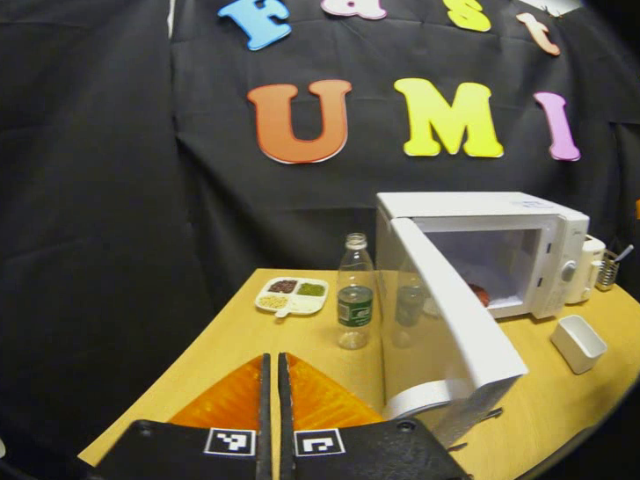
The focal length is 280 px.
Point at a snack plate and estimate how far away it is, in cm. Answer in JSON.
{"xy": [301, 303], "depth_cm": 55.3}
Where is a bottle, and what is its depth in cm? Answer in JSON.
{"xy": [356, 268], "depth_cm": 38.7}
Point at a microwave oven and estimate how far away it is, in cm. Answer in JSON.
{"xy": [497, 242], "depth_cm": 46.7}
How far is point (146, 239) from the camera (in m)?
0.71
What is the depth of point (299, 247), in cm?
81.4
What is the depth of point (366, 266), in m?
0.39
